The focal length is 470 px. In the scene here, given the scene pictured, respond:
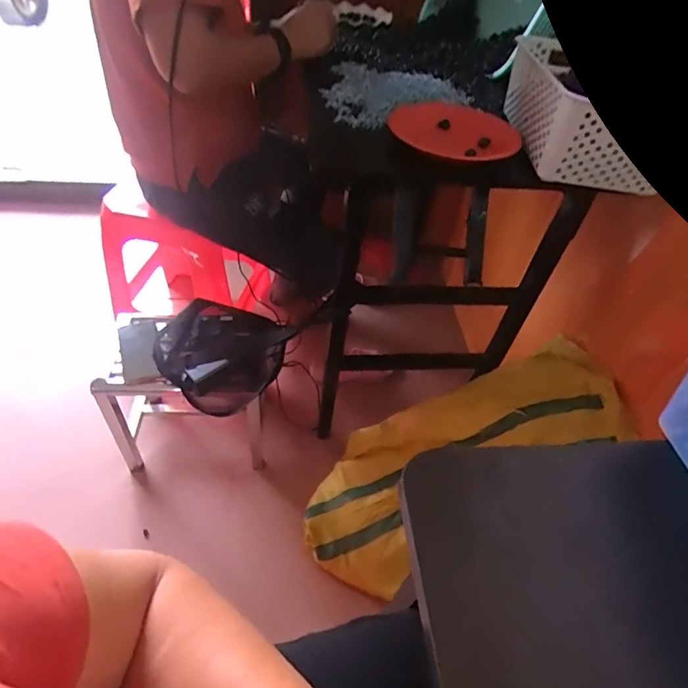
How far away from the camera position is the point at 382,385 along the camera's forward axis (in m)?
1.32

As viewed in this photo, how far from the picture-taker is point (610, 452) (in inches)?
14.66

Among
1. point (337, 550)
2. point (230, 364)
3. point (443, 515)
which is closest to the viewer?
point (443, 515)

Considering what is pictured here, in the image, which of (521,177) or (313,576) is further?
(313,576)

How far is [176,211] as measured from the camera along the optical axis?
1.08 m

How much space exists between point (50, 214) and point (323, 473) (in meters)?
1.43

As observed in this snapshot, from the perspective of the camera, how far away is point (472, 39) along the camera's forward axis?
1038mm

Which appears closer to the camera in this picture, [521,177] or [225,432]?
[521,177]

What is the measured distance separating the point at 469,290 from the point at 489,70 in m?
0.49

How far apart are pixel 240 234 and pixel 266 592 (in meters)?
0.90

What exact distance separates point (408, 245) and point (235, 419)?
638 millimetres

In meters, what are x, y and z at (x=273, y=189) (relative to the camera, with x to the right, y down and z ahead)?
(-0.192, -0.422, 1.284)

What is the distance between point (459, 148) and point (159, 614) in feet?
2.31

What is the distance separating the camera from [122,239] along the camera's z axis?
112.8 cm

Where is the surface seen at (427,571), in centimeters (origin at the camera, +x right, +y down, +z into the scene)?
(5.2, 14.0, 29.0)

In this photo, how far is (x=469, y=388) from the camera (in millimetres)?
1012

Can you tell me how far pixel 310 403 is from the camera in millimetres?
1289

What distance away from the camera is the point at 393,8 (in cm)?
126.8

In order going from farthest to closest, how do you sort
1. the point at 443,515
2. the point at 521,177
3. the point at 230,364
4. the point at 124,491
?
the point at 124,491 → the point at 230,364 → the point at 521,177 → the point at 443,515

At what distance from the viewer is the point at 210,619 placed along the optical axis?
0.28 m

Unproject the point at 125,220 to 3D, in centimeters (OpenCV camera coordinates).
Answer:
(-50.1, -28.5, 107.9)

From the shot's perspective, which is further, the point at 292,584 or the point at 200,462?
the point at 200,462

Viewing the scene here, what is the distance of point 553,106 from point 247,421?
3.069 ft
